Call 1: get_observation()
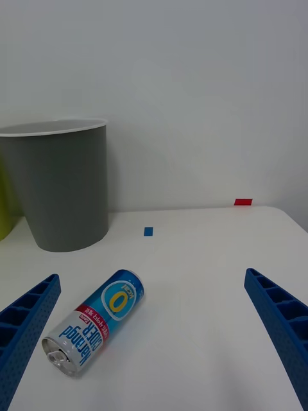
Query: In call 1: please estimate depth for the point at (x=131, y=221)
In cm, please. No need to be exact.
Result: 59 centimeters.
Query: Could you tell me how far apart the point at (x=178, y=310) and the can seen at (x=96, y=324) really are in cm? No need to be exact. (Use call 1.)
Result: 12 centimeters.
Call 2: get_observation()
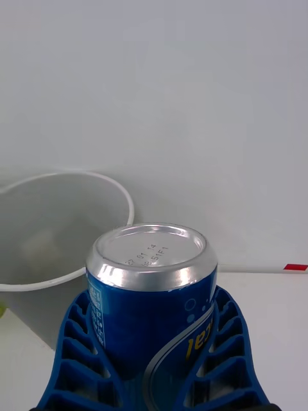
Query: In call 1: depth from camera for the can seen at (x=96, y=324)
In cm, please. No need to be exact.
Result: 28 centimeters.
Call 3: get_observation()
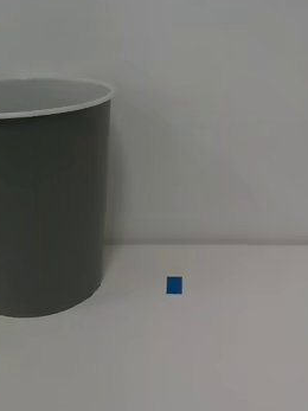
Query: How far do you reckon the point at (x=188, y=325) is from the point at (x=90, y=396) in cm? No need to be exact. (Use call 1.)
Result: 14 centimeters.
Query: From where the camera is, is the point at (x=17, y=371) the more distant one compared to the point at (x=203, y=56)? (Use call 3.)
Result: No.
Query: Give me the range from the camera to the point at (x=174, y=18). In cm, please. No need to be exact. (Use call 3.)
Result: 55 centimeters.
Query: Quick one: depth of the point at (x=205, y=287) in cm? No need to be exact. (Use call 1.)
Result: 39 centimeters.
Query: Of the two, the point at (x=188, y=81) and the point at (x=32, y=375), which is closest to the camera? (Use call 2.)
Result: The point at (x=188, y=81).
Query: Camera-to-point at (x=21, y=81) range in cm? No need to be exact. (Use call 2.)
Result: 31 centimeters.
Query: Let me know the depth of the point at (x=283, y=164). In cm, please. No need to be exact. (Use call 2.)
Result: 36 centimeters.
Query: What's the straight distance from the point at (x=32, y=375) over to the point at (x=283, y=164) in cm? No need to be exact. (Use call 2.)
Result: 49 centimeters.
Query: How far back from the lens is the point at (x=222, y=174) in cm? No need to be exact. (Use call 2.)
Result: 38 centimeters.
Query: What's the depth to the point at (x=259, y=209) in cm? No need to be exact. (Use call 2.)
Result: 42 centimeters.
